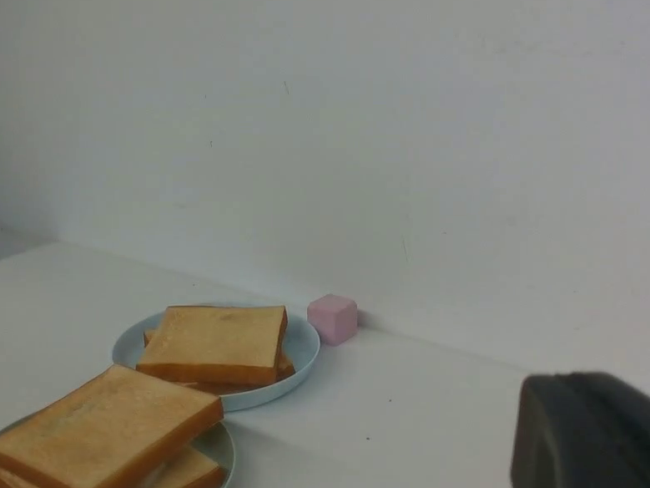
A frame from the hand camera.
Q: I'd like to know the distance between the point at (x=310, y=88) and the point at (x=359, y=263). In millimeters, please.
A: 172 millimeters
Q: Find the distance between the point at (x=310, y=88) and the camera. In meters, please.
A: 0.705 meters
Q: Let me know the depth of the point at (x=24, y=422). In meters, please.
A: 0.525 meters
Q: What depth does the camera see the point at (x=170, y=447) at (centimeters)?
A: 49.0 centimeters
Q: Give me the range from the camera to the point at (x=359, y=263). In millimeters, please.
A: 733 millimeters
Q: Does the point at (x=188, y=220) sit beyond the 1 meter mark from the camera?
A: No
